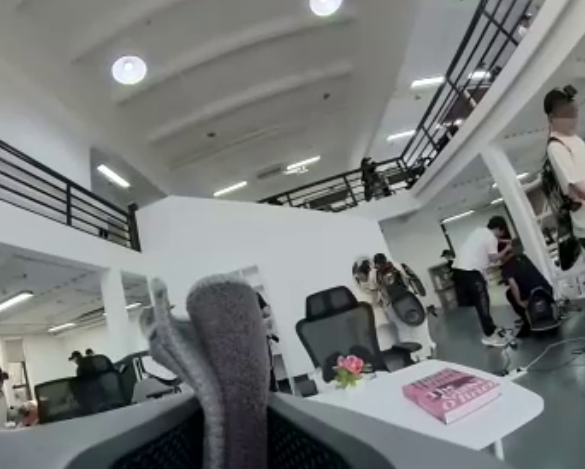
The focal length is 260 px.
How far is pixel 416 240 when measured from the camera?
6956 mm

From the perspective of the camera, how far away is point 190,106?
5804 millimetres

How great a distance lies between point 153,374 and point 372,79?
771.0cm

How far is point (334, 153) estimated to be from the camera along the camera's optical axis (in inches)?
366.66

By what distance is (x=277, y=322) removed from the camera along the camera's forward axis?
3.630 m

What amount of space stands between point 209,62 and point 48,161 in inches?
155.40

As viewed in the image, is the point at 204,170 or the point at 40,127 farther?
the point at 204,170

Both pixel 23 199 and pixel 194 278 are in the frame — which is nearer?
pixel 23 199

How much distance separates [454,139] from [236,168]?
622.1 cm

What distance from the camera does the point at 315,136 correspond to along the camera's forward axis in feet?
27.316

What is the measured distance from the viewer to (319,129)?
26.484 ft

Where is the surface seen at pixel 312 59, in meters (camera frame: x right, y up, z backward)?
(0.609, 4.287, -5.906)

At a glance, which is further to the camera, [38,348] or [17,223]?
[38,348]

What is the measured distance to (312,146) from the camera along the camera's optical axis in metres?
8.659

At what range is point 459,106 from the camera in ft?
14.769

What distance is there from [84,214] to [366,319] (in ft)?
13.538

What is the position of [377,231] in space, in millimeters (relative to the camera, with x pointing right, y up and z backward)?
(1388, 56, -4265)
